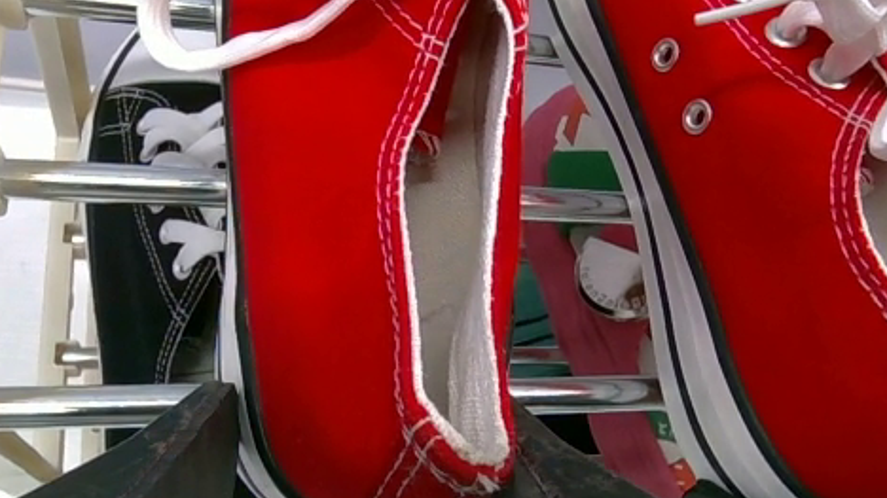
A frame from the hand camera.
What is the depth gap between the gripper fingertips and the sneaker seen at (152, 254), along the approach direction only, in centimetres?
11.4 cm
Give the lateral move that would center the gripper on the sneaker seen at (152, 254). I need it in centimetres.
8.2 cm to the left
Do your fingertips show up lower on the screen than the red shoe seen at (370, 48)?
yes
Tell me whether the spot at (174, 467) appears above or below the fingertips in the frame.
below
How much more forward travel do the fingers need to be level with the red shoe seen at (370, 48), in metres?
0.045 m
